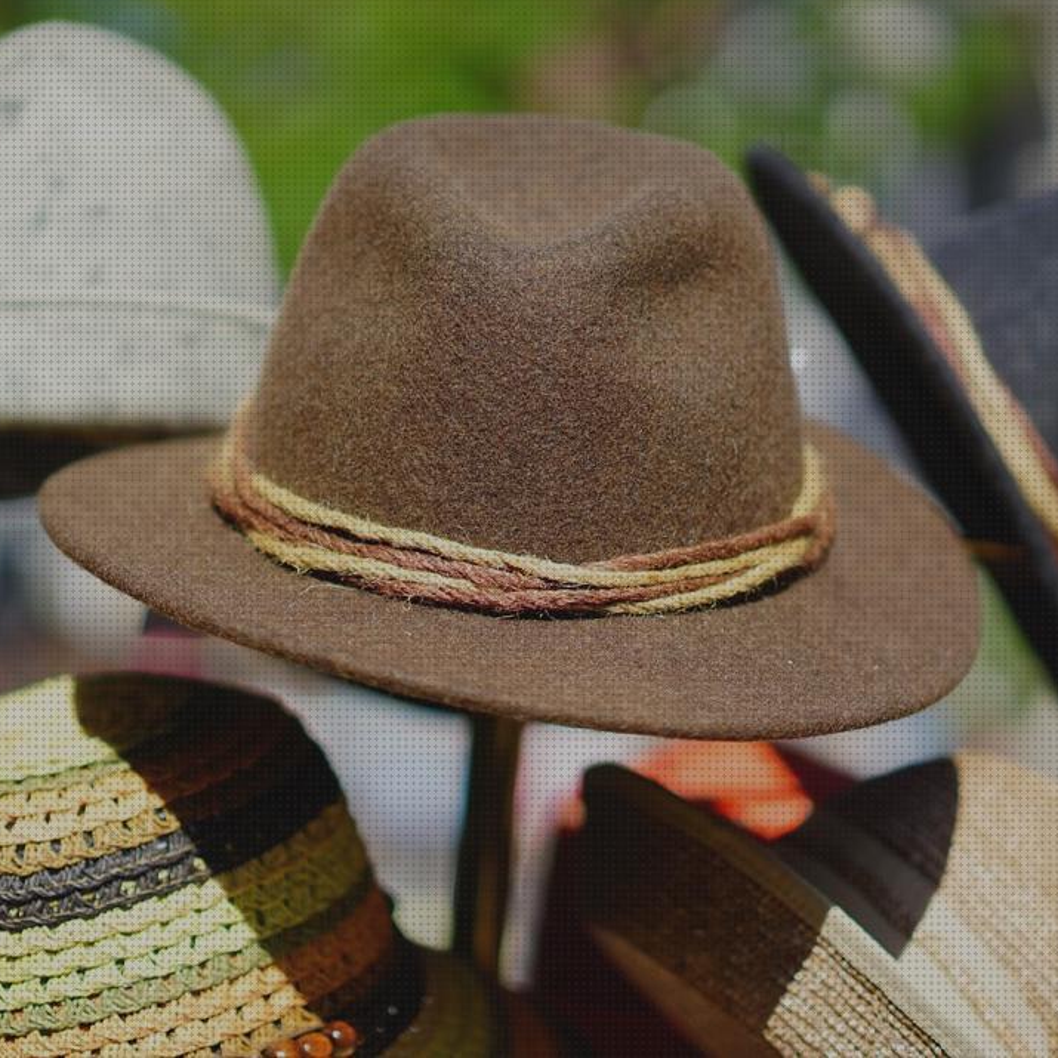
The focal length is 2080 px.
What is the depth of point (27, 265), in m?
0.80
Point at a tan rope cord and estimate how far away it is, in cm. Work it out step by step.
Pixel: (512, 570)
Edge pixels: (222, 512), (813, 564)
Size in pixels = sqrt((813 - 222)^2 + (564 - 512)^2) = 593 px
Physical size: about 19.0 cm
Distance from the camera = focal length * physical size / size in pixels = 2080 * 19.0 / 593 = 66.6 cm
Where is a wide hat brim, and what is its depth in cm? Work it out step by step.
Pixel: (563, 666)
Edge pixels: (48, 530), (972, 651)
Size in pixels = sqrt((972 - 48)^2 + (651 - 530)^2) = 932 px
Physical size: about 29.5 cm
Distance from the camera = focal length * physical size / size in pixels = 2080 * 29.5 / 932 = 65.8 cm
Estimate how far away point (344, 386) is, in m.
0.67
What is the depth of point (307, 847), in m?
0.69
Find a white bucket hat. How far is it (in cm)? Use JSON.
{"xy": [15, 286], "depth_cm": 79.8}
